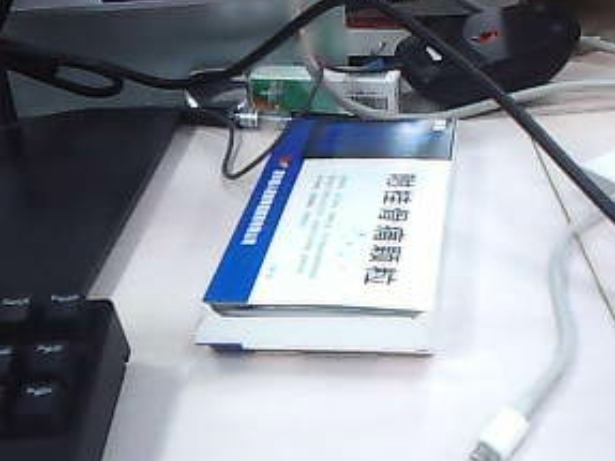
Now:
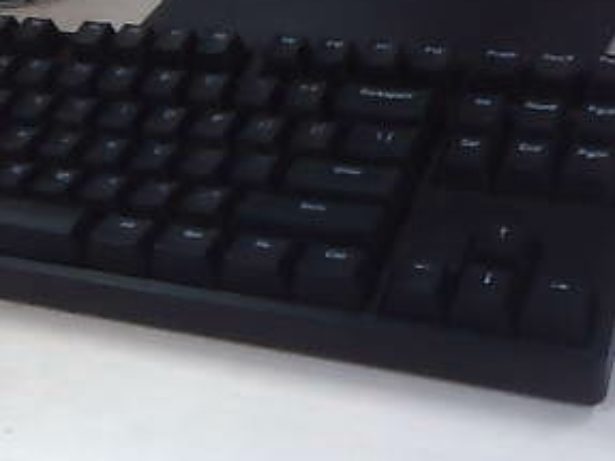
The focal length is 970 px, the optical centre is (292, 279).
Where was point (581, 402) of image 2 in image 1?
out of view
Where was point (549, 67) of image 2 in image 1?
[8, 311]
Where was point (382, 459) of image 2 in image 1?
out of view
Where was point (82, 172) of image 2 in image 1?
out of view
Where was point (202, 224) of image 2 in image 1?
out of view
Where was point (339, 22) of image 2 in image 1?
out of view
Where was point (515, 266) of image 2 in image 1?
out of view
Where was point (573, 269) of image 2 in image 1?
out of view
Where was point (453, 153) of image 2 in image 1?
out of view
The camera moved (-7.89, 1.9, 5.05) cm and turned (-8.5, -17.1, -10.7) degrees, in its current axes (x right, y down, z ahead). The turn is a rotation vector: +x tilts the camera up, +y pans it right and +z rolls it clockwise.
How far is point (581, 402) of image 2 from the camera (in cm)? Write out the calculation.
Match in image 1: out of view, so can't triangulate
Estimated depth ≈ 26.9 cm
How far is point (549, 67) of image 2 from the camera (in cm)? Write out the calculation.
Match in image 1: (8, 311)
Lens distortion: small
Without the rotation = (8, 311) rotated by (8.5, 17.1, 10.7) degrees = (315, 143)
Parallax in x = 315 - 549 = -234 px
Pixels from centre = 315 - 292 = 23 px
Depth = (focal length * move right - pixels from centre * move ahead) / parallax = (970 * (-7.89) - 23 * 5.05) / (-234) = (-7653.3 - 116.15) / (-234) = -7769.45 / (-234) = 33.2 cm
